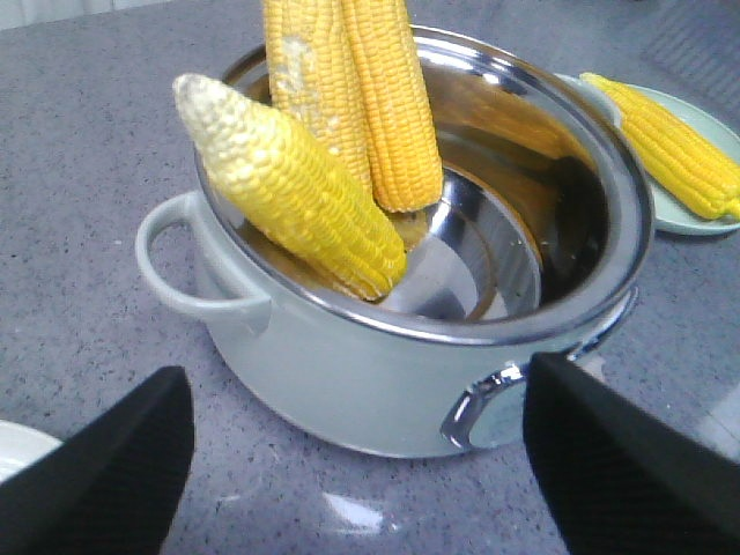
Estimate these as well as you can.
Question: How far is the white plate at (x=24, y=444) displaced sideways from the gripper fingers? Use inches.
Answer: 6.2 in left, roughly.

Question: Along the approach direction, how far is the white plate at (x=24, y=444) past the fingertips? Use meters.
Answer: Looks like 0.126 m.

